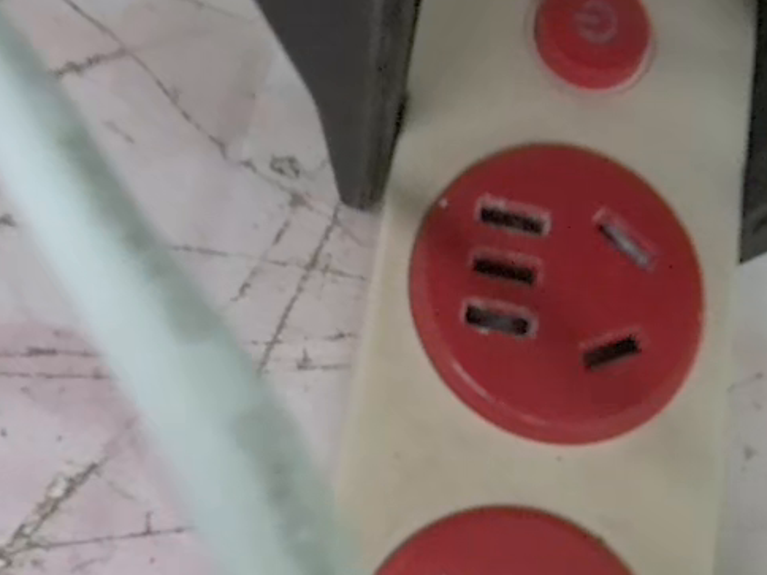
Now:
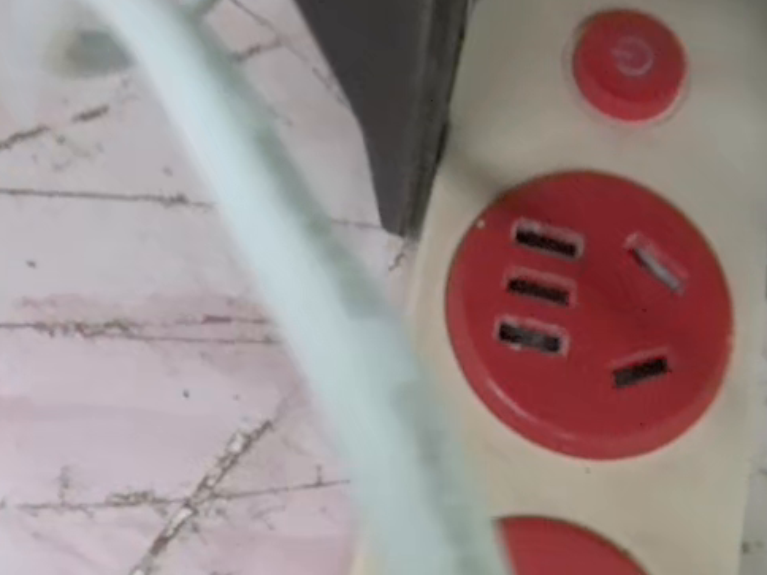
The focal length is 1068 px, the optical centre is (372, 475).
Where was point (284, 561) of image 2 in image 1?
out of view
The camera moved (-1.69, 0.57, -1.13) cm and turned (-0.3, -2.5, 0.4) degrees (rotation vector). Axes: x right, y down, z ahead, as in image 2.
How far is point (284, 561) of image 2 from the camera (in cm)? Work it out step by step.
Same point in image 1: out of view, so can't triangulate
Depth by eye ≈ 15.8 cm
